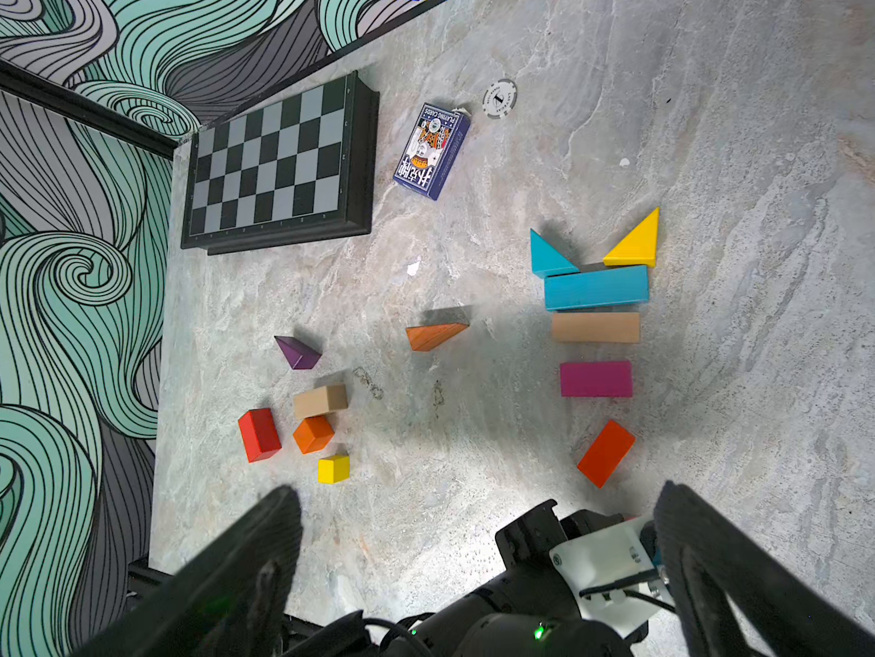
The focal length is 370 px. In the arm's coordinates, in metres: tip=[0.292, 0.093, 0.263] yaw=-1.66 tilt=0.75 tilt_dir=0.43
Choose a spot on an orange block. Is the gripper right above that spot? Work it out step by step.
Orange block: at (612, 445)
Spot straight below the gripper: (600, 435)
Offset right in the picture ≈ 0.011 m
Offset up in the picture ≈ -0.007 m
Picture right, in the arm's axes = (cos(yaw), sin(yaw)) = (cos(-1.66), sin(-1.66)) = (-0.089, -0.996)
Picture up, in the arm's axes = (-sin(yaw), cos(yaw)) = (0.996, -0.089)
Move = offset right × picture right + offset up × picture up = 0.011 × (-0.089, -0.996) + (-0.007) × (0.996, -0.089) = (-0.008, -0.010) m
New position = tip + move = (0.292, 0.093) + (-0.008, -0.010) = (0.284, 0.083) m
Length of the move = √((-0.008)² + (-0.010)²) = 0.013 m
Lined up (within 0.02 m)? 0.013 < 0.02, so yes
